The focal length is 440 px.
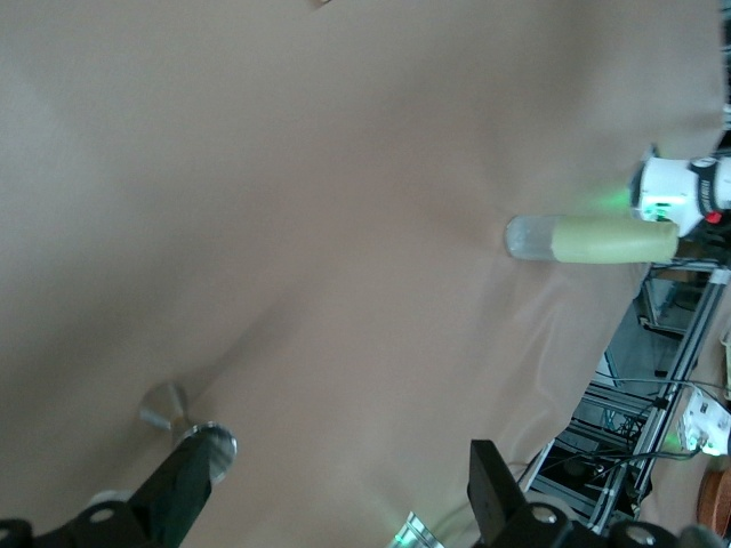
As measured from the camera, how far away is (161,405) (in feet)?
1.341

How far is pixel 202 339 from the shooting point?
426 mm

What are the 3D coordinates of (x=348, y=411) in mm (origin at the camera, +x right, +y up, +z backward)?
(-26, -166, -551)

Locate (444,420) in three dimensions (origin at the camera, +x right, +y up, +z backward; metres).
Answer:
(0.114, -0.216, -0.671)

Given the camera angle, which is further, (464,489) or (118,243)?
(464,489)

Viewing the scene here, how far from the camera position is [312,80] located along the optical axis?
470 mm

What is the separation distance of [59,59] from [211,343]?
0.861 ft

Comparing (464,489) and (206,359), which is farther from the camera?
(464,489)

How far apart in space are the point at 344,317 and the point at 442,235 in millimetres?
195

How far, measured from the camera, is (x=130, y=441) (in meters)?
0.394

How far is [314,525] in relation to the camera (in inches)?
21.07

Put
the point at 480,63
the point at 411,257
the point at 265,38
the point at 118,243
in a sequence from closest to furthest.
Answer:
the point at 118,243
the point at 265,38
the point at 411,257
the point at 480,63

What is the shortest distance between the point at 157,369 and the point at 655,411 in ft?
5.142

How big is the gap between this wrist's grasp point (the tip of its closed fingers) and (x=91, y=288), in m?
0.301

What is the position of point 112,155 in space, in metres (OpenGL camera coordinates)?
(-0.212, 0.101, -0.362)

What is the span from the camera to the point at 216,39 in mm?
404

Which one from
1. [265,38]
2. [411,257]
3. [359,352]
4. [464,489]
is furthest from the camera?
[464,489]

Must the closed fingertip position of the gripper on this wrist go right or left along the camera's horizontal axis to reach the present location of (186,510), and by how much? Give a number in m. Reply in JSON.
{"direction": "left", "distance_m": 0.045}

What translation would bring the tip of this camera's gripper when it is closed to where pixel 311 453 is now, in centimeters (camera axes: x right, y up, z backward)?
(-5.9, -14.5, -35.6)

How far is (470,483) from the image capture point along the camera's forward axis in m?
0.152

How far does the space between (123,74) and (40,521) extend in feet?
1.216

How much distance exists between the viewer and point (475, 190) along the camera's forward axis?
2.165 ft

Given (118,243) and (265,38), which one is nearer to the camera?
(118,243)

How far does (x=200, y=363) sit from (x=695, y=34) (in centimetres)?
146.6

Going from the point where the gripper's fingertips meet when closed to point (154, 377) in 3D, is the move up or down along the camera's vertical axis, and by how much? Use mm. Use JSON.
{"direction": "down", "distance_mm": 28}

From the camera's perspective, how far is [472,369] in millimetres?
702

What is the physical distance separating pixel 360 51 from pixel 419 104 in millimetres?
106
